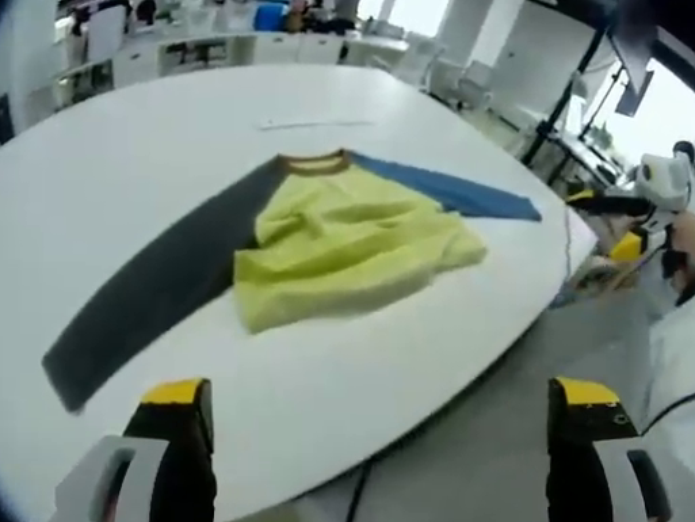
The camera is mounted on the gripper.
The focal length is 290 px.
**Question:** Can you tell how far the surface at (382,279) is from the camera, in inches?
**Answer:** 12.1 inches

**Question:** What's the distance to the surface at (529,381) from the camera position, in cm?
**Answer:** 29.7 centimeters

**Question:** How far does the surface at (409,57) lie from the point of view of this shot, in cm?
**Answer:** 207.4 centimeters

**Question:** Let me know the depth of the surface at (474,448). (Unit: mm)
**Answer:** 232 millimeters

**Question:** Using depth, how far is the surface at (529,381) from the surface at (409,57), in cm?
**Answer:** 268.3 centimeters

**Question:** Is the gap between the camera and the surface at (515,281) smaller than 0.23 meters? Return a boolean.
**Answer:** false

